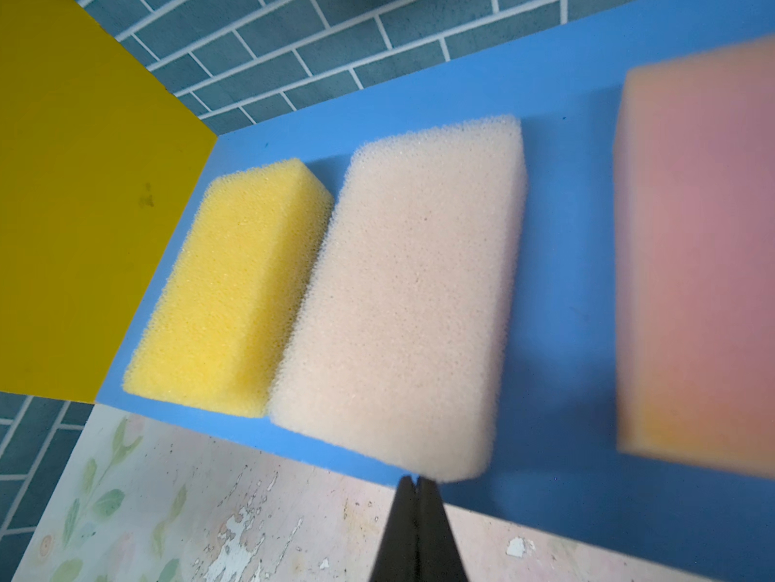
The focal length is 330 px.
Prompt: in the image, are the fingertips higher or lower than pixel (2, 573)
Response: higher

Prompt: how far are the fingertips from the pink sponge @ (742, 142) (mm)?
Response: 120

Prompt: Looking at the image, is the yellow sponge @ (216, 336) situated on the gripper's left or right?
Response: left

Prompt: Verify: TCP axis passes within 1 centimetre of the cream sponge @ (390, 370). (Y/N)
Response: N

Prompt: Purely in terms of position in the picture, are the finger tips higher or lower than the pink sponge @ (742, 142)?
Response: lower

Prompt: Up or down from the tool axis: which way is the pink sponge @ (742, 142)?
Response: up

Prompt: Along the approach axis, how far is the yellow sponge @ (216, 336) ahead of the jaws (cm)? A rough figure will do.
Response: 5

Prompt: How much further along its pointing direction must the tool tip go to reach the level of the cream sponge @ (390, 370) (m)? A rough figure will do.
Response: 0.02

